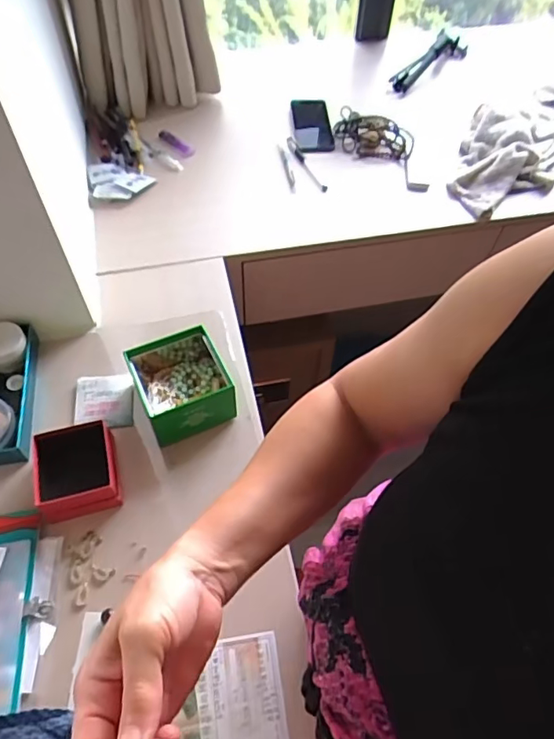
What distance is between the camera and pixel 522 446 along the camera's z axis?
23.9 cm

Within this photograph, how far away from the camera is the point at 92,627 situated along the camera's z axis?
527 millimetres

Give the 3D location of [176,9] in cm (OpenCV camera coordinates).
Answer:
(-18.2, -65.5, 96.5)

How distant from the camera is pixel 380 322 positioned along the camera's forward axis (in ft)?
3.810

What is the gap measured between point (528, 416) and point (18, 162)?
0.516 m

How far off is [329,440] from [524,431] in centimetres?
18.8

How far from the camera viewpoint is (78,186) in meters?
1.033

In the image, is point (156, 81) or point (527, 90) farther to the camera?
point (527, 90)

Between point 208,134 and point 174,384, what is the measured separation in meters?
0.672

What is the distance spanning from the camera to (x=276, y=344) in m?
1.129

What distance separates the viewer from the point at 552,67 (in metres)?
1.336

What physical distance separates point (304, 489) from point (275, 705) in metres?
0.253

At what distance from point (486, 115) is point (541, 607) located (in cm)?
95.8

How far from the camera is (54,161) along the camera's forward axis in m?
1.016

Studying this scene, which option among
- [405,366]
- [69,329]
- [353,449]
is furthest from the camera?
[69,329]

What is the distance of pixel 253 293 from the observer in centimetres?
90.7

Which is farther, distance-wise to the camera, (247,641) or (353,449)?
(247,641)

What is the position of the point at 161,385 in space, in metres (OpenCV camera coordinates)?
(-0.141, 0.020, 0.648)

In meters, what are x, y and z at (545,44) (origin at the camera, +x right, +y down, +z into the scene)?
(0.656, -0.794, 1.293)

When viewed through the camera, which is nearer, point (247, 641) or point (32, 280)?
point (247, 641)

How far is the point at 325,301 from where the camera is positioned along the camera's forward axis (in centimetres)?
96.3

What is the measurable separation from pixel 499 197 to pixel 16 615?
912mm

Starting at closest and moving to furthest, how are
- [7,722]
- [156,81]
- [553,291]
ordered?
[553,291] → [7,722] → [156,81]
